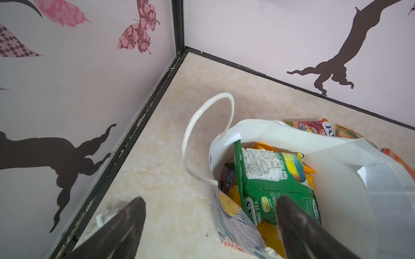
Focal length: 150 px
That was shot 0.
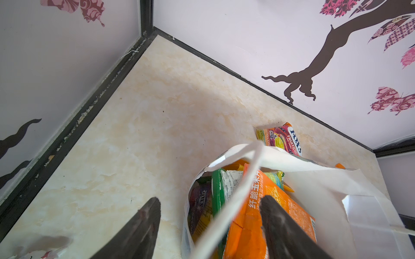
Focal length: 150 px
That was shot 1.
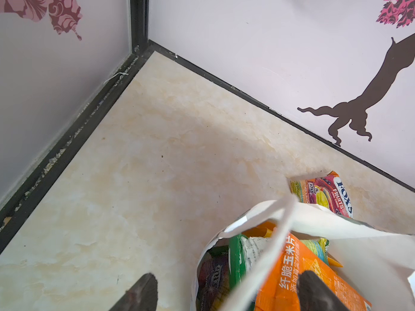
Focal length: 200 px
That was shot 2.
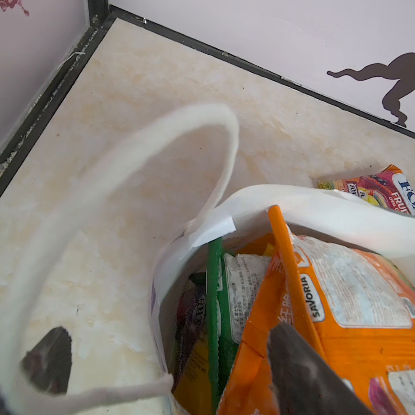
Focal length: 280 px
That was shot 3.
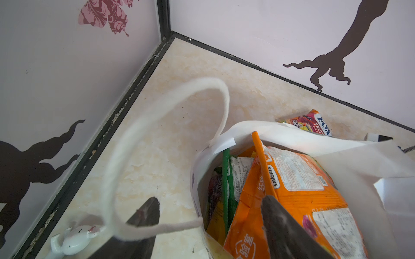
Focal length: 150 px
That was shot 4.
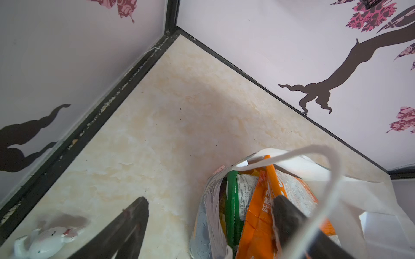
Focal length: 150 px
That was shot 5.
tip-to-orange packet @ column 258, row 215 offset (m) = 0.058 right; 0.077 down; 0.043 forward
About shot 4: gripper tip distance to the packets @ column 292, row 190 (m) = 0.099
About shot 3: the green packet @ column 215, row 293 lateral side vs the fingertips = right
